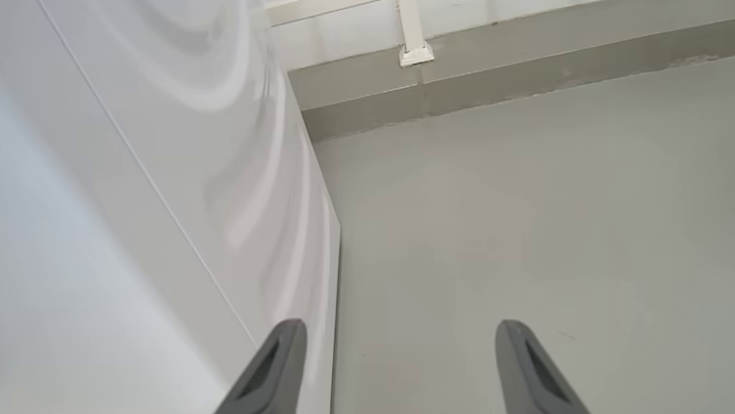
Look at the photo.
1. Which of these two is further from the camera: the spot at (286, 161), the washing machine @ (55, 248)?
the spot at (286, 161)
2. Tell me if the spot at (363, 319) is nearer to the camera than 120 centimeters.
yes
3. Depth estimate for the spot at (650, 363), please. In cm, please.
46.5 centimeters
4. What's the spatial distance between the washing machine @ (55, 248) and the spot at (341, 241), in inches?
22.8 inches
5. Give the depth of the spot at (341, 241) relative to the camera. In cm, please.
81.0 centimeters
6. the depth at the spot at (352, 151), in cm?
107.8 centimeters
